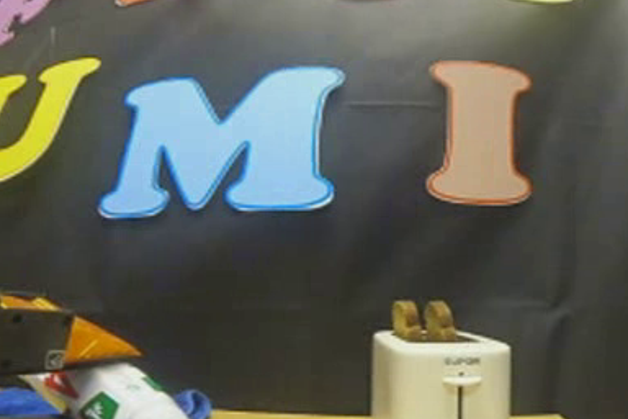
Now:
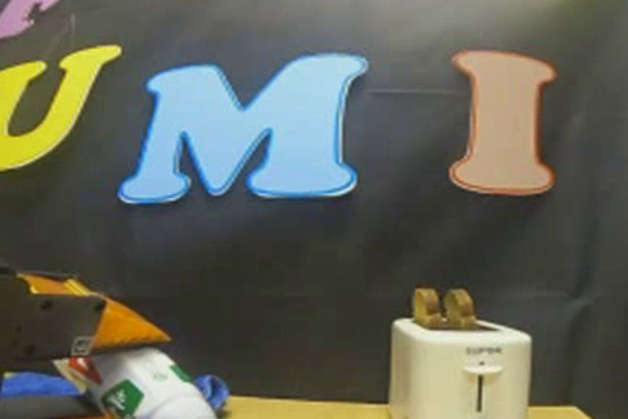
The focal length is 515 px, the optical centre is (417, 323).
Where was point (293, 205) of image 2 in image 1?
[271, 218]
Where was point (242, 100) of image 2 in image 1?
[220, 114]
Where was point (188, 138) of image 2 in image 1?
[167, 152]
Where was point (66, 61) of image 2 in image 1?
[46, 74]
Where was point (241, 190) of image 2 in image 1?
[219, 204]
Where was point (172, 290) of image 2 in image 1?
[153, 305]
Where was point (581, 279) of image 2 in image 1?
[560, 288]
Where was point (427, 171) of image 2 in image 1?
[404, 182]
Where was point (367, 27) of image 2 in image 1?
[343, 38]
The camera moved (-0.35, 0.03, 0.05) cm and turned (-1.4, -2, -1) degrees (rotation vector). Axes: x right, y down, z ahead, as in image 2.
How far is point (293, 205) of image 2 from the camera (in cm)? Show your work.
Match in image 1: (271, 218)
Lens distortion: too large to triangulate
Estimated depth ≈ 68.8 cm
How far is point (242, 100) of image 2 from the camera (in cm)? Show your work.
Match in image 1: (220, 114)
Lens distortion: too large to triangulate
Estimated depth ≈ 67.3 cm
